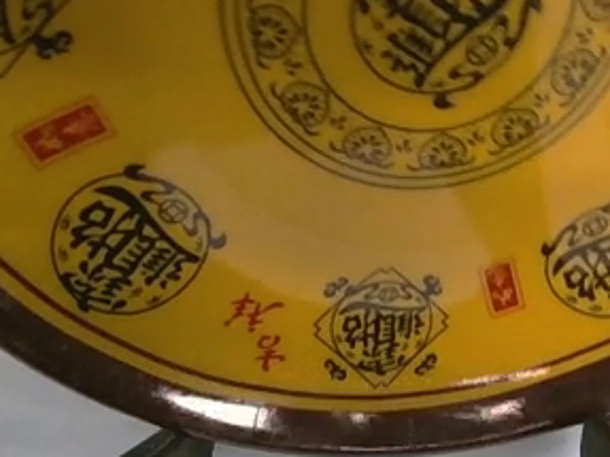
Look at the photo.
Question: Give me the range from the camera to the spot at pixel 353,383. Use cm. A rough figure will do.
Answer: 13

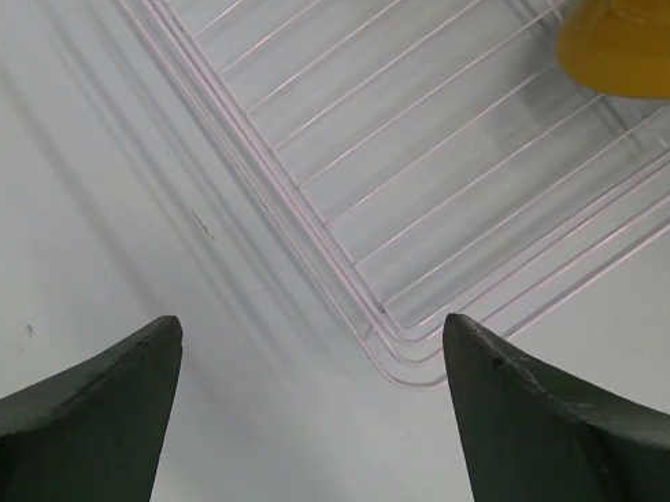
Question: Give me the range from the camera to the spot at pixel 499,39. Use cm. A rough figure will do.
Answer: 35

